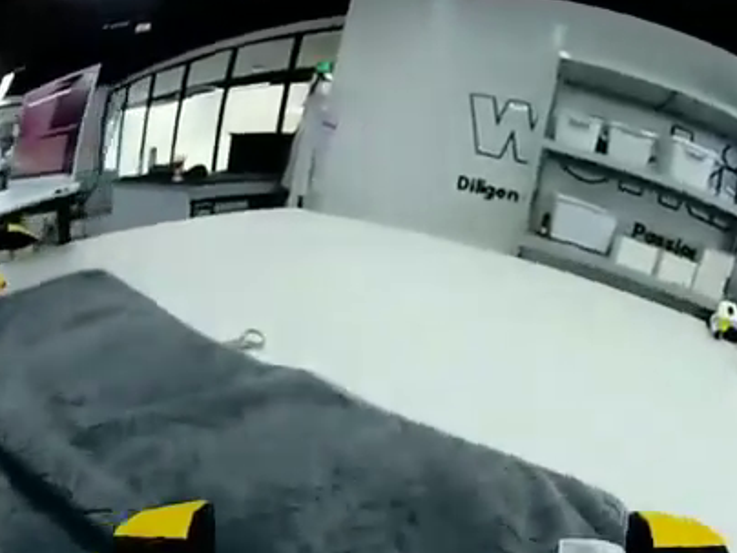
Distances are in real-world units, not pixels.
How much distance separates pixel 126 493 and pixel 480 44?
10.052 ft

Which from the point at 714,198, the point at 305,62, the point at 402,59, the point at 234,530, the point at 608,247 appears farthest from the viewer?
the point at 305,62

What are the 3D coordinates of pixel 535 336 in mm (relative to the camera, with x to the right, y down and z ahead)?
(215, 74, 462)

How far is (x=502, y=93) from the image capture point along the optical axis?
243.4 centimetres

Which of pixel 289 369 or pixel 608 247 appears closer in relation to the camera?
pixel 289 369

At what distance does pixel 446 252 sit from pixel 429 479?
0.733 metres

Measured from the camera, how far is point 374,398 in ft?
0.945

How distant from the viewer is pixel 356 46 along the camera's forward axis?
2.696 metres

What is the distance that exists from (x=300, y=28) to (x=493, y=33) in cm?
221.4

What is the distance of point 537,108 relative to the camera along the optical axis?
2342mm

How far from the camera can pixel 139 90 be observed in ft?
16.203

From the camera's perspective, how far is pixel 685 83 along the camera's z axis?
1.745 meters

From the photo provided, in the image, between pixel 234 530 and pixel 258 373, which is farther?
pixel 258 373

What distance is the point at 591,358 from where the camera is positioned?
0.418 meters

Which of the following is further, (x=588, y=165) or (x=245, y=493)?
(x=588, y=165)

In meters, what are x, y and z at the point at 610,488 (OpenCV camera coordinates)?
(0.167, 0.143, 0.199)

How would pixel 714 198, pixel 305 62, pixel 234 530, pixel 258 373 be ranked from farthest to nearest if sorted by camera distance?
pixel 305 62 > pixel 714 198 > pixel 258 373 > pixel 234 530

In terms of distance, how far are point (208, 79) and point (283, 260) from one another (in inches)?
193.87

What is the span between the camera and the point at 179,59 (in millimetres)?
4413

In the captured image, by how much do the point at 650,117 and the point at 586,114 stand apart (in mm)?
464

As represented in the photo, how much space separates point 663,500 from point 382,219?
9.478ft

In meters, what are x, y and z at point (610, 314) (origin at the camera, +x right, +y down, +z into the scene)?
(0.459, 0.059, 0.632)

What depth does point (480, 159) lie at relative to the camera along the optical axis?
2606 mm
